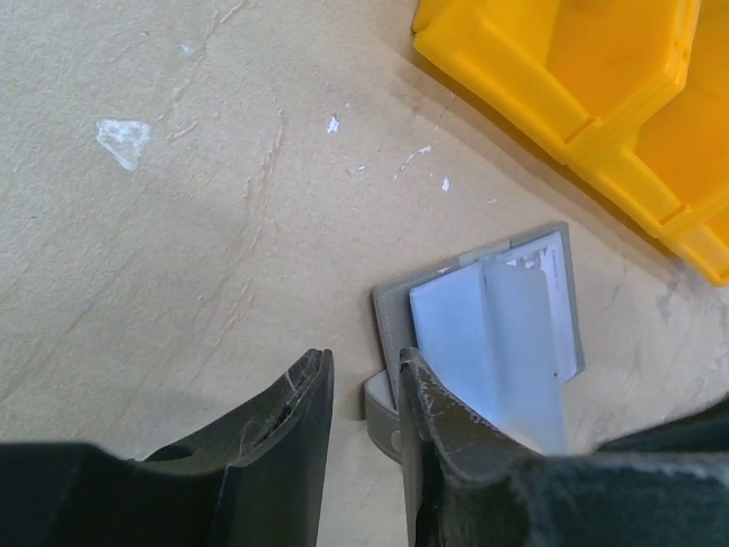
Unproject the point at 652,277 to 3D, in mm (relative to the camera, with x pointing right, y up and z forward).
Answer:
(236, -3, 388)

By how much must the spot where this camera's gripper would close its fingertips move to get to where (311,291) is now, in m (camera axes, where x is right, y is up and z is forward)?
(-0.023, 0.019, 0.065)

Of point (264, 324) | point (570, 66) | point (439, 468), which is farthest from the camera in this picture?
point (570, 66)

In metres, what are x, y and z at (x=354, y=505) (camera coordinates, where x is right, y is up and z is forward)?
(-0.004, -0.108, 0.227)

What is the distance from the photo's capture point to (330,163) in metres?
0.217

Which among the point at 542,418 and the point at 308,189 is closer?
the point at 308,189

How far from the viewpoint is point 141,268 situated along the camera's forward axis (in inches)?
6.89

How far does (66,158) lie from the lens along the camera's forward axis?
0.531ft

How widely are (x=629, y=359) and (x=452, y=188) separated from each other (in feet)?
0.738

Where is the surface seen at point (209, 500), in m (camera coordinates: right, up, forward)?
(-0.015, -0.021, 0.046)

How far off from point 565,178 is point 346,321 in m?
0.189

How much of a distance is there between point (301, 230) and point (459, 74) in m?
0.103

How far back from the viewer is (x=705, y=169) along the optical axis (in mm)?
311

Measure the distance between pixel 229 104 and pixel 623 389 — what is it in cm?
34.3

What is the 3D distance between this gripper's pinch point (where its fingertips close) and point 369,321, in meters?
0.082

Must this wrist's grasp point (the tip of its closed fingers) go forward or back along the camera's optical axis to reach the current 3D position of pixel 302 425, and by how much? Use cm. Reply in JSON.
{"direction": "back", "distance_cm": 5.4}

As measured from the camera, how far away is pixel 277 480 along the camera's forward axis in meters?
0.074

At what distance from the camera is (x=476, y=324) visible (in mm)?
248

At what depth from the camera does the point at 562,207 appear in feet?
1.033

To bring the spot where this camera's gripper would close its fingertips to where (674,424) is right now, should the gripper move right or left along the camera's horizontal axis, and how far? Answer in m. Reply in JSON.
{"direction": "right", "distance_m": 0.111}

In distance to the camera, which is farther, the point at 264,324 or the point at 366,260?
the point at 366,260

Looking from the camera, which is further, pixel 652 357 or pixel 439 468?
pixel 652 357

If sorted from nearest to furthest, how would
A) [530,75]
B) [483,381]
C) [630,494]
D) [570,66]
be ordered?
1. [630,494]
2. [530,75]
3. [483,381]
4. [570,66]

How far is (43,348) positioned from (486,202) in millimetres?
215

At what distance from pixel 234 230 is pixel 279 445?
12.9cm

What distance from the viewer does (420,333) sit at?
22.5cm

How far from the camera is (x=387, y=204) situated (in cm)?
23.5
